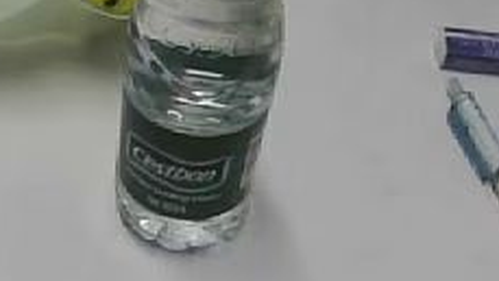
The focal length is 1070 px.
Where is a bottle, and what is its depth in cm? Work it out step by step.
Location: (197, 68)
Edge pixels: (127, 43), (280, 61)
Span in the image = √((280 - 127)² + (61 - 43)²) = 154 px
Physical span ≈ 5.6 cm
Depth = focal length · physical span / span in the image = 1070 · 5.6 / 154 = 38.9 cm
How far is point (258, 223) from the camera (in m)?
0.47
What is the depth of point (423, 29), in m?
0.55
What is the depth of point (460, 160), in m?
0.50
